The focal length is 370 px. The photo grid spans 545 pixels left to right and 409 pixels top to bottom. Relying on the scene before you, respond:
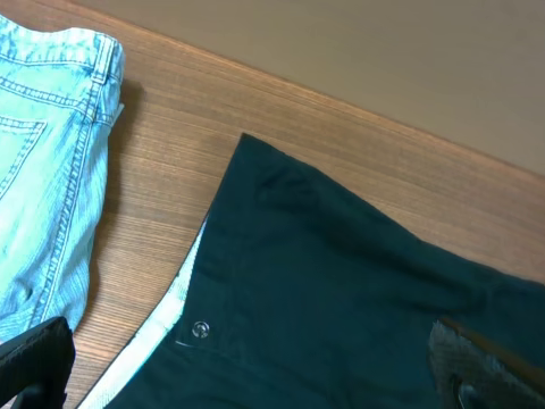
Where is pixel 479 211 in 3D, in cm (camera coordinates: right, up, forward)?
(28.9, -1.0, 52.8)

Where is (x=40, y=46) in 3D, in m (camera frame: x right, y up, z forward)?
(-0.231, 0.157, 0.351)

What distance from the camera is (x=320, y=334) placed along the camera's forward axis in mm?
383

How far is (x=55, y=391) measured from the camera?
0.277 ft

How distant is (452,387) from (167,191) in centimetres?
34.5

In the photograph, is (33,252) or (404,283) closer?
(33,252)

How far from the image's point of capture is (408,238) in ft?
1.529

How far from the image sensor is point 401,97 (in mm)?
498

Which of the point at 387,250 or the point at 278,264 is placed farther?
the point at 387,250

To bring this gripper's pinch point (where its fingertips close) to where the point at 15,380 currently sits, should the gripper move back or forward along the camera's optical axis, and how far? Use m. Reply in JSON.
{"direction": "back", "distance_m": 0.025}

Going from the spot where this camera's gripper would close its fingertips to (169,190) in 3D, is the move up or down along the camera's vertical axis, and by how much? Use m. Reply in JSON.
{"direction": "up", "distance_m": 0.049}

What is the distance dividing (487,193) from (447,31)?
257mm

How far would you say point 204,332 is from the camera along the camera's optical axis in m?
0.346

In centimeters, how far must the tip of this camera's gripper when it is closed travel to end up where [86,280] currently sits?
26.8

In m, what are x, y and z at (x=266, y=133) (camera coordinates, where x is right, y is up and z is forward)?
(-0.009, 0.088, 0.461)

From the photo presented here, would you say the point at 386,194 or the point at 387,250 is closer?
the point at 387,250

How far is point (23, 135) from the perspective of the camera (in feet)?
1.057

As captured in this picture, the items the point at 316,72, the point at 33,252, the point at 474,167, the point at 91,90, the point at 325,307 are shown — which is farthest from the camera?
the point at 474,167

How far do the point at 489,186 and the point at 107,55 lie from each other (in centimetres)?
53.5

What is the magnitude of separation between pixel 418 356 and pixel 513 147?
345 mm

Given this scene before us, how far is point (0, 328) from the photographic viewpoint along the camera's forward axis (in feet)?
0.893

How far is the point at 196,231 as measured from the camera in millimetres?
384

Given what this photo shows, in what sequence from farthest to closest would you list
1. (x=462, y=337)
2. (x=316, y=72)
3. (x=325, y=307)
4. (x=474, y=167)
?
(x=474, y=167), (x=316, y=72), (x=325, y=307), (x=462, y=337)

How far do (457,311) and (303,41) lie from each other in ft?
1.222

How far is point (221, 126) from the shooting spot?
442 millimetres

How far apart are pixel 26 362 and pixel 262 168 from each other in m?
0.368

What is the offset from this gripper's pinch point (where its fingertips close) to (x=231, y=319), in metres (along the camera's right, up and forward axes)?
(-0.035, -0.079, 0.264)
